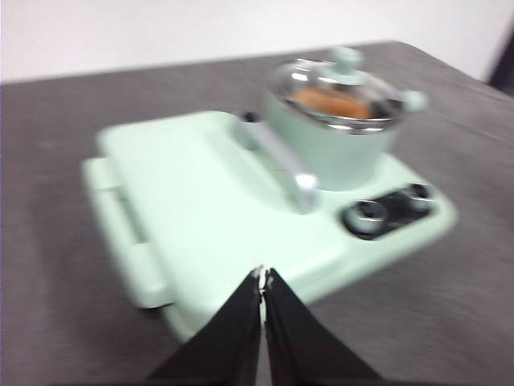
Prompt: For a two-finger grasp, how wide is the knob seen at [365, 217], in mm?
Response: 40 millimetres.

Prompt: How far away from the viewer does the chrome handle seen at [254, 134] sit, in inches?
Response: 14.8 inches.

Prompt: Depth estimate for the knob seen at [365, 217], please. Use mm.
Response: 376 millimetres.

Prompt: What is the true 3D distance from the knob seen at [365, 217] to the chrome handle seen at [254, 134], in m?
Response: 0.142 metres.

